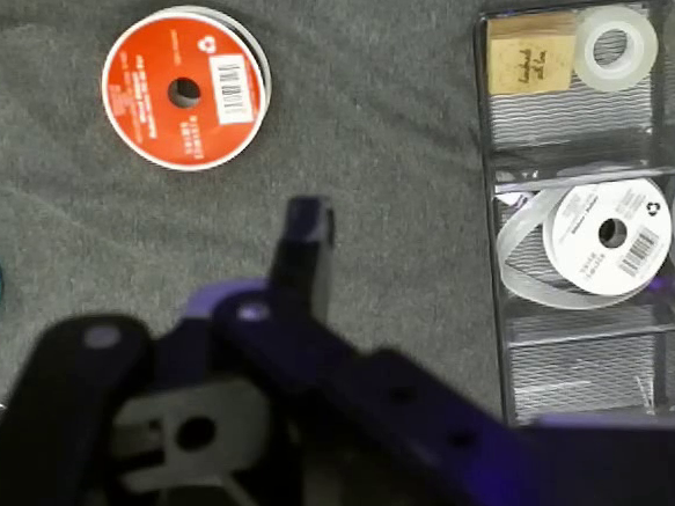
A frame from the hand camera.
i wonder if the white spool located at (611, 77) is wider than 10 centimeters No.
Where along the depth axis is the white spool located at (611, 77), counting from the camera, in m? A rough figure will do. Close to 0.54 meters.
